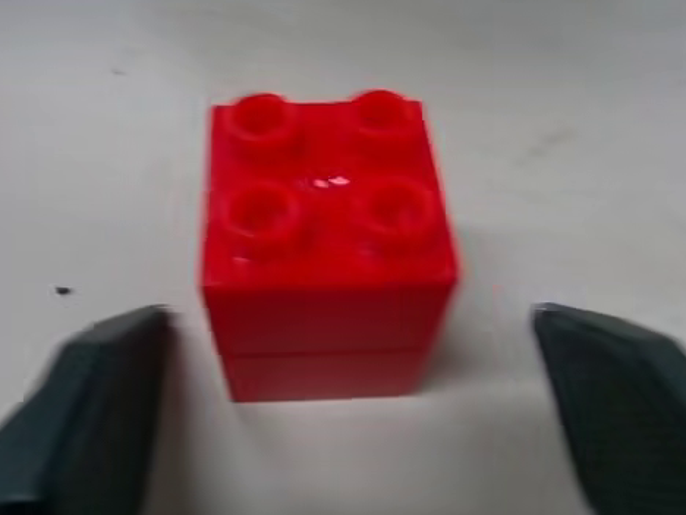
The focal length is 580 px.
Q1. Give me the depth of the red cube at pixel x=329, y=239.
A1. 2.9 inches

Q2. What distance separates pixel x=154, y=464 from the camera?
A2. 3.4 inches

Q3. Please give distance of the red cube at pixel x=329, y=239 from pixel x=235, y=235.
A3. 0.5 inches

Q4. Estimate the camera's range to pixel x=439, y=236.
A4. 2.9 inches

Q5. Quick one: depth of pixel x=225, y=263?
A5. 2.7 inches

Q6. How far off is pixel x=255, y=366 from whoever took this picture?
A6. 3.2 inches

Q7. Can you tell how far pixel x=553, y=492 is from the camera?
A7. 3.4 inches

